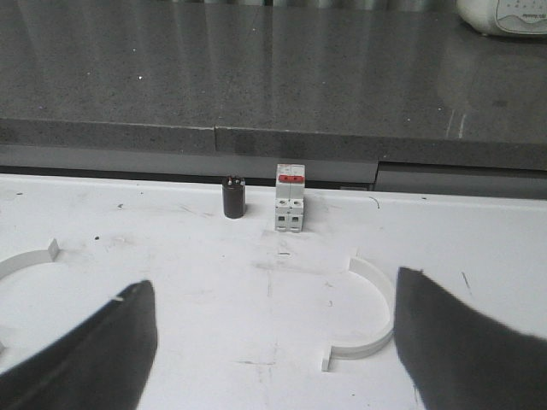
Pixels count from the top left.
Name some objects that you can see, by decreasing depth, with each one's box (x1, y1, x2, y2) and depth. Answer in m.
- black cylindrical capacitor: [222, 176, 245, 219], 0.529 m
- white circuit breaker: [275, 164, 305, 232], 0.508 m
- white curved plastic part: [0, 238, 60, 354], 0.474 m
- white curved plastic part: [321, 257, 395, 372], 0.397 m

